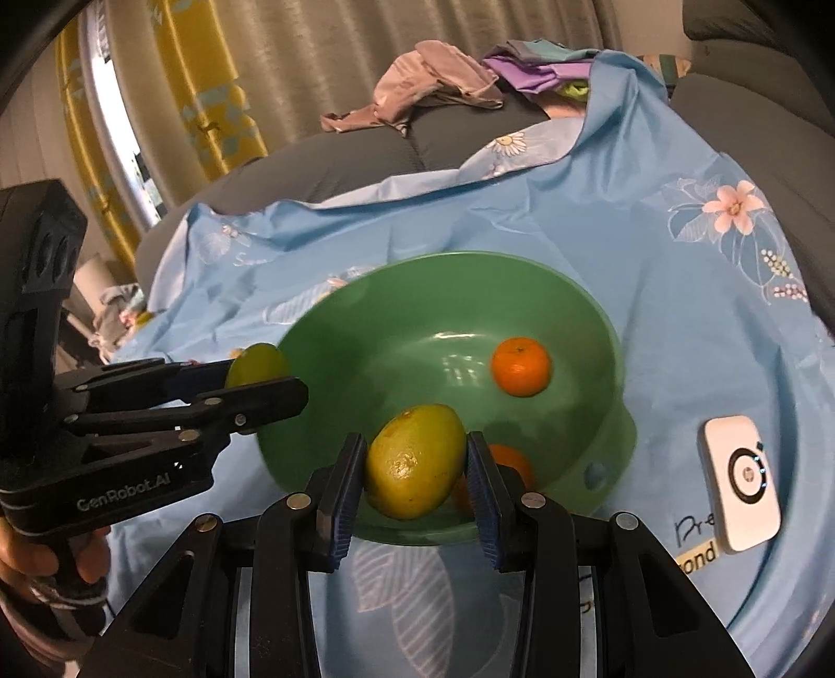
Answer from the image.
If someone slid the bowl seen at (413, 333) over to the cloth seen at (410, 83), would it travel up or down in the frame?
up

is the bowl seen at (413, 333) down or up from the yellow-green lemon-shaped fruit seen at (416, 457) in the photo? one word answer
up

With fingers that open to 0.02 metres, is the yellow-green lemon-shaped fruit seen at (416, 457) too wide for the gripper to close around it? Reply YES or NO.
YES

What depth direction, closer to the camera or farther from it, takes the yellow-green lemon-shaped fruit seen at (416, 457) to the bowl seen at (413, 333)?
farther

